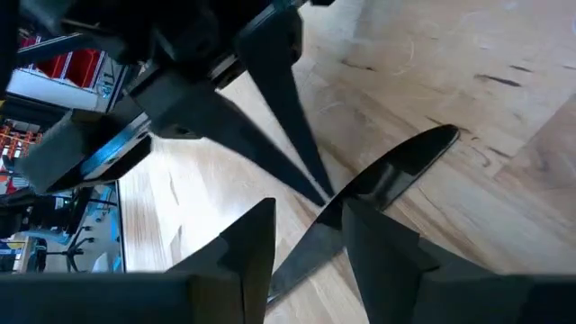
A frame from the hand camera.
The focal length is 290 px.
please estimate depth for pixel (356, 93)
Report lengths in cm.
It's 12.2 centimetres away.
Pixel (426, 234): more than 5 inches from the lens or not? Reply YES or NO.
NO.
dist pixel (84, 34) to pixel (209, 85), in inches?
It's about 1.7 inches.
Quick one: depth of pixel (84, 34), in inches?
About 3.8 inches from the camera.
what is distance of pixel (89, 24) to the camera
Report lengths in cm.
Somewhere near 9.4 centimetres.
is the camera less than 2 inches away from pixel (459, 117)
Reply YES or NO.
NO.
